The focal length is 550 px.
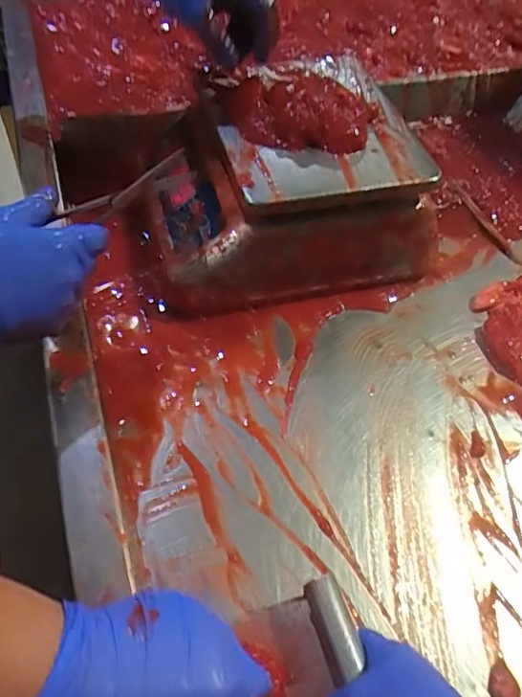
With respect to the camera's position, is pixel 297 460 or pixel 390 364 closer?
pixel 297 460

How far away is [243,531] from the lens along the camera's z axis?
41.3 centimetres

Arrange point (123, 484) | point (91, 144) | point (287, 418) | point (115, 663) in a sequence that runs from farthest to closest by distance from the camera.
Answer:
point (91, 144) → point (287, 418) → point (123, 484) → point (115, 663)

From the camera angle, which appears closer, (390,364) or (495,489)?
(495,489)

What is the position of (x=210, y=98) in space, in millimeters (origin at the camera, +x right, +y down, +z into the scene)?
(-50, -248, 541)

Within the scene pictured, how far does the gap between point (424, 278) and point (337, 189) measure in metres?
0.170

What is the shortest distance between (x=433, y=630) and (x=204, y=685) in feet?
0.654

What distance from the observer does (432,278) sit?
0.587m

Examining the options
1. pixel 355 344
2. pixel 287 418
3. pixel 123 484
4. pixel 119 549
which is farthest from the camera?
pixel 355 344

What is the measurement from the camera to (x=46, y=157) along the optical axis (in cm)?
61.4

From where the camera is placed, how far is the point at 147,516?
41.6 centimetres

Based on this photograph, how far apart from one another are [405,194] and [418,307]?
0.124 metres

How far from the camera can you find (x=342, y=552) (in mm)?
410

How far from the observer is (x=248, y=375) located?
49.3 cm

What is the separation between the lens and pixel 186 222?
515mm

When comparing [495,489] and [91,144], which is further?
[91,144]

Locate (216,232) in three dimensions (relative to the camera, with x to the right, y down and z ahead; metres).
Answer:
(-0.040, -0.104, 0.487)

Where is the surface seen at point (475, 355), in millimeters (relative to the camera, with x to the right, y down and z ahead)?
(209, 7, 532)

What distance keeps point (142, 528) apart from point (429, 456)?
243 mm

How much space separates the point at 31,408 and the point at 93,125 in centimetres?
32.1

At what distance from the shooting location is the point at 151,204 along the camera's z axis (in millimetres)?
529

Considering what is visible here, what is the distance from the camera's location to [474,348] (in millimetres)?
537

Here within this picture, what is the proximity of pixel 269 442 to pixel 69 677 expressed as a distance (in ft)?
0.810
